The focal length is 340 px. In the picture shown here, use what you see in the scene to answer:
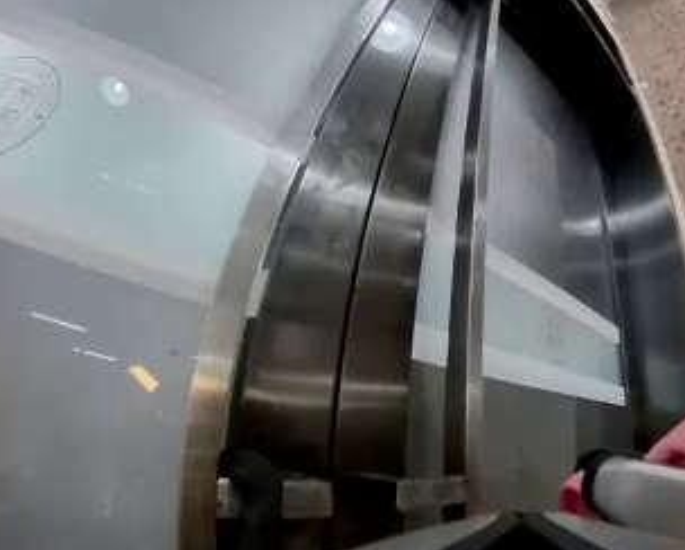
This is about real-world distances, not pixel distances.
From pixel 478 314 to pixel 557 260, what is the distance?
1.515 ft

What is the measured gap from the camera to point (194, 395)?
229 millimetres

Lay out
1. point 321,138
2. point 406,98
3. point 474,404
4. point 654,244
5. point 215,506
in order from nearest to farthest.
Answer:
point 215,506 → point 474,404 → point 321,138 → point 406,98 → point 654,244

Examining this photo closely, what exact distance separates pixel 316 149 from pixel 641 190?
1125 mm

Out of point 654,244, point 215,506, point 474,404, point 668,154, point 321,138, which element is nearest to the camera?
point 215,506

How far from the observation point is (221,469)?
0.214m

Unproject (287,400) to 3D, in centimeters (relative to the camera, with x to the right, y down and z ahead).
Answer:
(-5.7, 11.5, 32.9)

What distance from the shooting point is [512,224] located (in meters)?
0.637

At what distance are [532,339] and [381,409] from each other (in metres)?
0.360

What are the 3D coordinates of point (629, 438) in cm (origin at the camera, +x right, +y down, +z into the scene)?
(71.1, 41.5, 58.7)

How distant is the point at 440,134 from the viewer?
1.914 ft

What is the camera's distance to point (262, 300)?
0.357 meters

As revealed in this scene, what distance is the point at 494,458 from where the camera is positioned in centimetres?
41.8

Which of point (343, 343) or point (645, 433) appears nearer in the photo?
point (343, 343)

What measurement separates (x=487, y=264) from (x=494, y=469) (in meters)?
0.347

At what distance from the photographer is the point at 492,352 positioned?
49.2 cm

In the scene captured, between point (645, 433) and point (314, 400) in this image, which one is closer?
point (314, 400)

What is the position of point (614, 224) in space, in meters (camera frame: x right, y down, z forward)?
(0.882, -0.222, 0.917)

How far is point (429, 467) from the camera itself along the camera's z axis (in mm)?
356

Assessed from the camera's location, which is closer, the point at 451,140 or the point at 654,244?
the point at 451,140

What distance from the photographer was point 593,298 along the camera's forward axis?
2.323 feet

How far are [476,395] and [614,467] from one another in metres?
0.255

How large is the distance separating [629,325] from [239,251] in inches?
39.93
